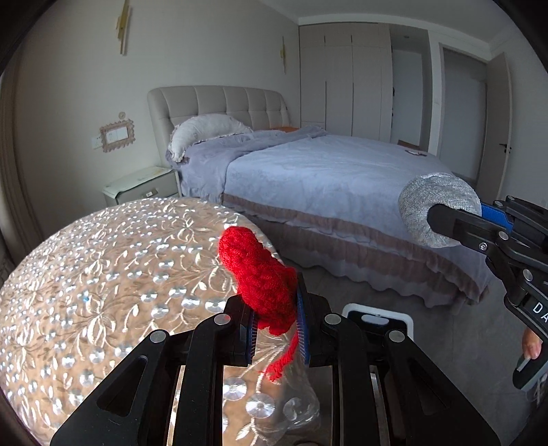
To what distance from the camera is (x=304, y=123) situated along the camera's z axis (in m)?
3.222

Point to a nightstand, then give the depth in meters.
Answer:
(140, 187), 1.073 meters

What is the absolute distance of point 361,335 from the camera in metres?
0.066

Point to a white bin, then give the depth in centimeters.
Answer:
(376, 319), 50.0 centimeters

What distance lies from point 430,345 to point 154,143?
209.1 cm

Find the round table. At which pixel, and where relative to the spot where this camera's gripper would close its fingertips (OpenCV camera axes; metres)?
[102, 274], offset (-0.297, 0.042, 0.137)

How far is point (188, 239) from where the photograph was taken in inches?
14.01

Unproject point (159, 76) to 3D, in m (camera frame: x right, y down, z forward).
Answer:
(-0.906, -1.196, 1.139)

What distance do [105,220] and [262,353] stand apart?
55.0cm

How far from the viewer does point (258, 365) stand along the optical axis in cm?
16.8

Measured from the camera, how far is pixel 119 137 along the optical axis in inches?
43.01

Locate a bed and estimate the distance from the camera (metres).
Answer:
(325, 171), 0.863 metres

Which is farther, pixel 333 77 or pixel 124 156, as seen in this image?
pixel 333 77

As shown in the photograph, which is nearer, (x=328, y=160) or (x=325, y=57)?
(x=328, y=160)

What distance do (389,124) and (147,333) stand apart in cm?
339.3

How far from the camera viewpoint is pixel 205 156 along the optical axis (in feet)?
3.751

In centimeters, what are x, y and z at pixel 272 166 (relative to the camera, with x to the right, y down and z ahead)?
(-1.1, -29.4, 96.2)

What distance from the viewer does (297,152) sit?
1.179 m

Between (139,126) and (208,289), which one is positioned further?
(139,126)

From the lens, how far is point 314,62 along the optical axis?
258.1 cm

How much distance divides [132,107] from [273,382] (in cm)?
172.8
